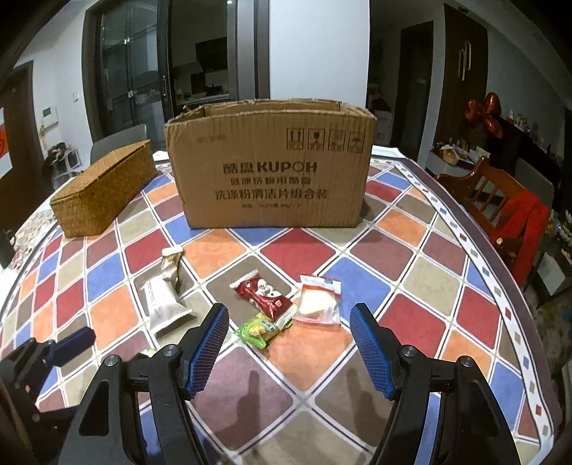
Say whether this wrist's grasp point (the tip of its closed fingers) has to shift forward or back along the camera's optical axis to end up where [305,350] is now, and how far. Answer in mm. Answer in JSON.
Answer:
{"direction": "forward", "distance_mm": 41}

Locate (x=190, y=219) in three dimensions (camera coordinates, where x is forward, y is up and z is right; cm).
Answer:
(27.6, 3.6, -13.5)

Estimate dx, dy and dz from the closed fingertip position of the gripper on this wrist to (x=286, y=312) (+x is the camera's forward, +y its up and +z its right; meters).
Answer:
(0.061, -0.023, -0.004)

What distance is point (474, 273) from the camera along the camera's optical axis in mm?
224

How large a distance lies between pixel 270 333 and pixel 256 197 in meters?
0.16

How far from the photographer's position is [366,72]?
38.18 inches

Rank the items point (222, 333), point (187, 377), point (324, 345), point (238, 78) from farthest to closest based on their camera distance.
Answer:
point (238, 78) → point (324, 345) → point (222, 333) → point (187, 377)

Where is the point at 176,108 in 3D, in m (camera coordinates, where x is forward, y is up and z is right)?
(1.250, 1.030, -0.844)

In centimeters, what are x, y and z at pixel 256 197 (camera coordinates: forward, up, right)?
(25.5, 5.8, -3.9)

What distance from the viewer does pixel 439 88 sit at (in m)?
1.47

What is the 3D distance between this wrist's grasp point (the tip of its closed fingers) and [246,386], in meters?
0.08

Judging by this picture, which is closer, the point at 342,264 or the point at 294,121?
the point at 294,121

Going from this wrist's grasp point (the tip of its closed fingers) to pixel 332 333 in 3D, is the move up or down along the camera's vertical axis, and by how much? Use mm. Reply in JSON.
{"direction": "down", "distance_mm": 40}

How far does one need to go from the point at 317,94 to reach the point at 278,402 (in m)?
1.43

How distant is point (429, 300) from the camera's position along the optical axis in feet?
0.66

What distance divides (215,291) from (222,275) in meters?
0.02

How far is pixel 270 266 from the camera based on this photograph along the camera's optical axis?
0.793 feet

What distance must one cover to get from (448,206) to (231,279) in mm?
405

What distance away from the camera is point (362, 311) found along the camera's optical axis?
106 millimetres

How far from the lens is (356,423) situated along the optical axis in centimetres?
12.0

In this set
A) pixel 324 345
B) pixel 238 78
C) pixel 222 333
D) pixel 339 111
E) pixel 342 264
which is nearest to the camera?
pixel 222 333

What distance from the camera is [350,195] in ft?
0.83

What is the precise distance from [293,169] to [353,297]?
0.488 feet

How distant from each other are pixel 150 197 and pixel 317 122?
35.4cm

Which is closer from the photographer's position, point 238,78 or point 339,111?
point 339,111

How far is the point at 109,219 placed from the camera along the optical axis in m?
0.31

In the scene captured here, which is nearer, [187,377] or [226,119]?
[187,377]
